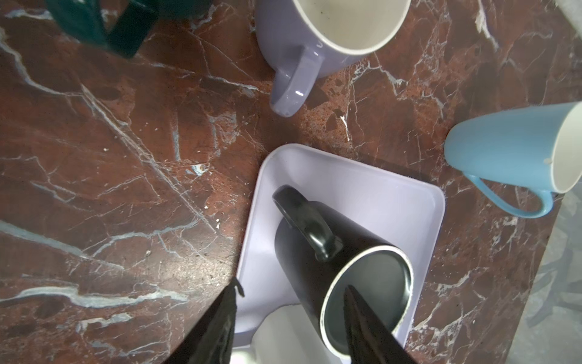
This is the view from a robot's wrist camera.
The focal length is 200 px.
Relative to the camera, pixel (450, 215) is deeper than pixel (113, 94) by 6.6 inches.
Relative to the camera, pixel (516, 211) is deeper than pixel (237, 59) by 2.8 inches.
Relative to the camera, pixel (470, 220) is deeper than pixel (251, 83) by 6.2 inches.
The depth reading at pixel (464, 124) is 10.5 inches.
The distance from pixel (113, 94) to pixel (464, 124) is 14.8 inches.
